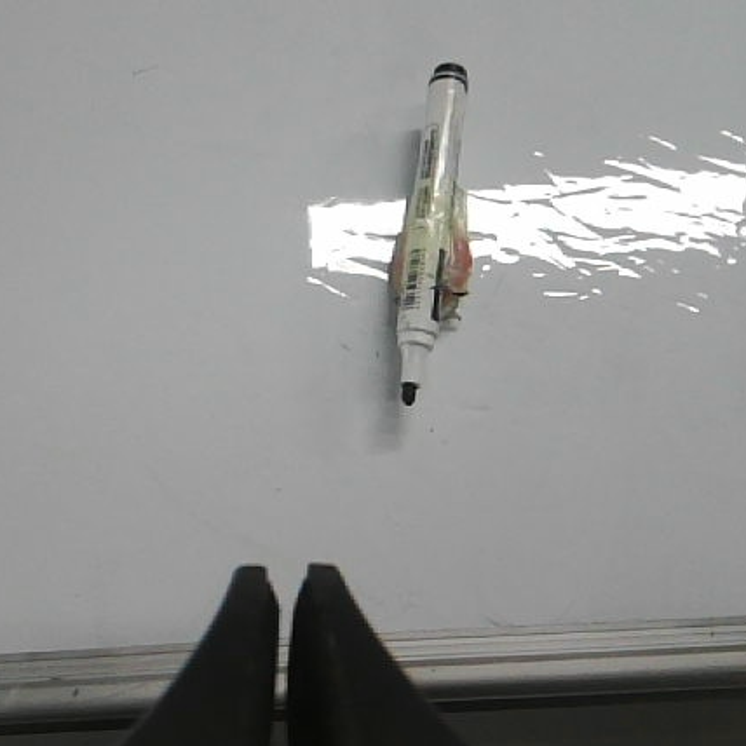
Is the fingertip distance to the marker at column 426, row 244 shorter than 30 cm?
Yes

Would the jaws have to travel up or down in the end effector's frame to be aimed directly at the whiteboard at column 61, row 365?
In the end effector's frame, pointing straight at the whiteboard at column 61, row 365 requires the gripper to move down.

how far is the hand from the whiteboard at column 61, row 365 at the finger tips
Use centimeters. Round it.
The fingertips are 22 cm from the whiteboard at column 61, row 365.

